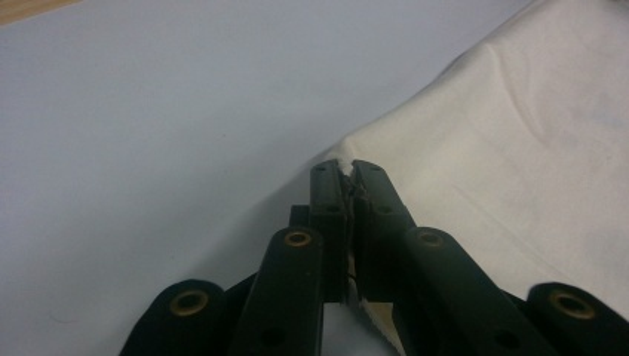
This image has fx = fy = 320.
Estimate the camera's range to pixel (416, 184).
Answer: 11.3 cm
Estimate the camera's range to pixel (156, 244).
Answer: 10.8 cm
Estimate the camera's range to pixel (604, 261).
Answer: 11.7 cm
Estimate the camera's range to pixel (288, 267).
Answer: 6.4 cm
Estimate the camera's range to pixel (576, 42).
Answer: 18.0 cm
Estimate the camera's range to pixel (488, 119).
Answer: 14.6 cm
